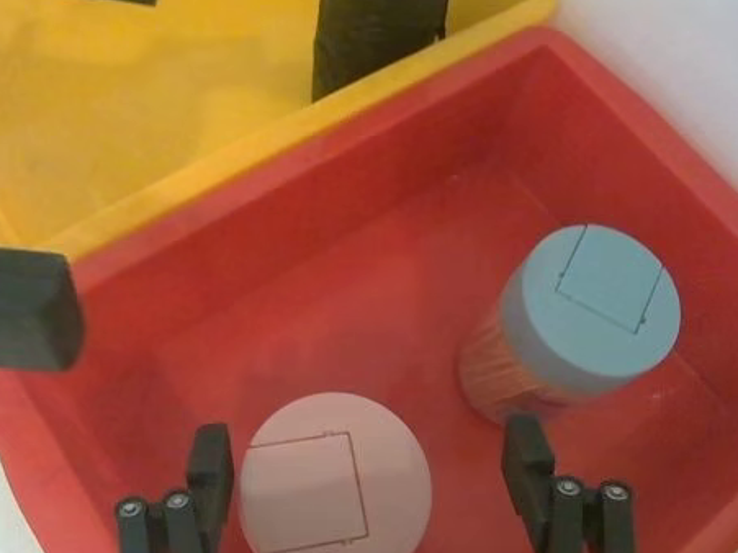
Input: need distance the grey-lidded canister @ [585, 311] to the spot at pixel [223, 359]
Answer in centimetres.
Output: 13.7 cm
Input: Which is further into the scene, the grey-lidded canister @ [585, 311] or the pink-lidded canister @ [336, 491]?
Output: the grey-lidded canister
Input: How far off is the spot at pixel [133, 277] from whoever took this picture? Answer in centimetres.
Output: 20.0 cm
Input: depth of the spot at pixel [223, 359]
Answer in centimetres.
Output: 25.1 cm
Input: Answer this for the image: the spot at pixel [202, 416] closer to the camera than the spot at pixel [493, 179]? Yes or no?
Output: yes
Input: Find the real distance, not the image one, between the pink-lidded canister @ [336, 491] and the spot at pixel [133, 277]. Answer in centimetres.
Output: 9.5 cm
